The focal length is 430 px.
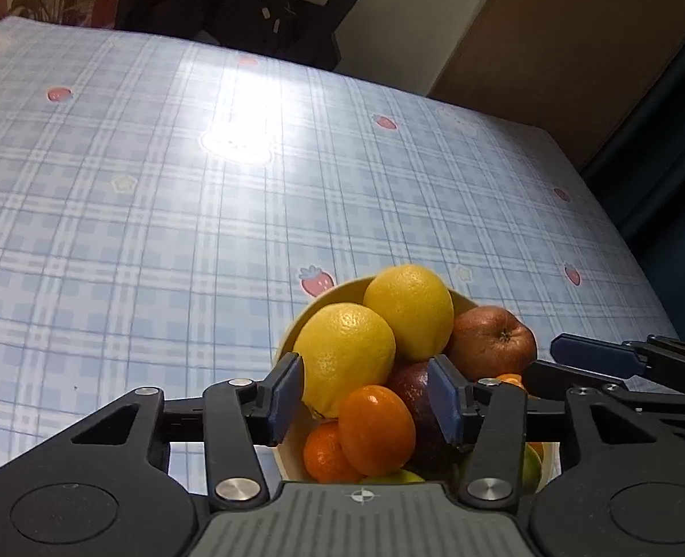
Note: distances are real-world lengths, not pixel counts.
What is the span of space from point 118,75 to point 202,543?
40.5cm

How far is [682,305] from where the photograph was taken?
0.473 metres

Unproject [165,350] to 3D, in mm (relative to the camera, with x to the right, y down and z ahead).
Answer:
(-94, 39, 213)

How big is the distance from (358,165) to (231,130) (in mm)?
114

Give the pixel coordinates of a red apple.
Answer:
(492, 340)

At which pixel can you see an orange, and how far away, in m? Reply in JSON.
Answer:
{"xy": [377, 426], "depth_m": 0.175}

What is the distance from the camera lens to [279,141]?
13.65 inches

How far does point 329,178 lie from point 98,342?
0.713 feet

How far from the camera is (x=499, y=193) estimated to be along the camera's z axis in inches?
16.93

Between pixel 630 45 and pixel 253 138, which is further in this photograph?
pixel 630 45

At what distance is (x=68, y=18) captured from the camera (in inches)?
27.38

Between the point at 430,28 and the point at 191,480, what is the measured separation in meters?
1.195

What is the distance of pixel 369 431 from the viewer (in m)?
0.174

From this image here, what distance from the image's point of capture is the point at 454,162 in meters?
0.433

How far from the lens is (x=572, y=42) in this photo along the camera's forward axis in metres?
0.526

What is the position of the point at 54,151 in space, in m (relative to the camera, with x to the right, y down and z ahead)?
(-0.214, -0.088, 0.254)

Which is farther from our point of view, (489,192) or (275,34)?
(275,34)

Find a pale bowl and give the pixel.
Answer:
(297, 332)

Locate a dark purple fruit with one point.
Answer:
[413,389]

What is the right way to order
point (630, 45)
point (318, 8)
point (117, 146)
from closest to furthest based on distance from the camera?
point (117, 146) → point (630, 45) → point (318, 8)

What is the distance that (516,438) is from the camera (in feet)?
0.250
